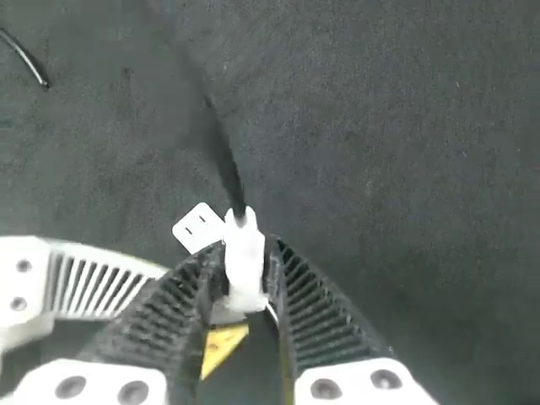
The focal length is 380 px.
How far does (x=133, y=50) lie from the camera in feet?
0.945

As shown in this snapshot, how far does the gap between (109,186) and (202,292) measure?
196 mm

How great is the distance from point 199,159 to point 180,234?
0.056 meters

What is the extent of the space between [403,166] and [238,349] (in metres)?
0.177

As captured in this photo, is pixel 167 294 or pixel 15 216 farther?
pixel 15 216

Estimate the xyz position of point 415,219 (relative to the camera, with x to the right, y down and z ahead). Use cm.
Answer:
(11.0, 1.7, 28.1)

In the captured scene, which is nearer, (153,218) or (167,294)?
(167,294)

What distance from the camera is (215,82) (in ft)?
0.944

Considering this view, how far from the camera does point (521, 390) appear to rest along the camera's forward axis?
268 millimetres

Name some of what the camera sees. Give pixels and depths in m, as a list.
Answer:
- white two-prong plug (243, 262): 0.123 m
- small white outlet socket (198, 226): 0.270 m

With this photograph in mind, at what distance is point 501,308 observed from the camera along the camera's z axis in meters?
0.275

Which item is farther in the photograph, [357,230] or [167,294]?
[357,230]

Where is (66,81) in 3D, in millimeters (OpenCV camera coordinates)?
(-145, -84, 281)

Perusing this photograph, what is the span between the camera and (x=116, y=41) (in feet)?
0.946

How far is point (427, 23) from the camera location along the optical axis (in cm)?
30.6

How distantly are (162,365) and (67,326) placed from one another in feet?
0.715

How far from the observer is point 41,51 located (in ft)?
0.932

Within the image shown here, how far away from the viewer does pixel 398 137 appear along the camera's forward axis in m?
0.290
